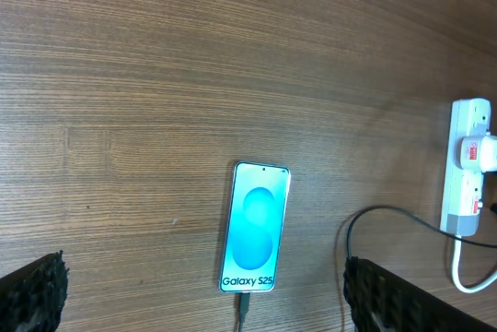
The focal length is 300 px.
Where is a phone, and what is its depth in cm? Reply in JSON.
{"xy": [260, 180], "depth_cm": 33.5}
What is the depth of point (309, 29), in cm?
35.5
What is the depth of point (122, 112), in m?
0.288
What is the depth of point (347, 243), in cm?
39.8
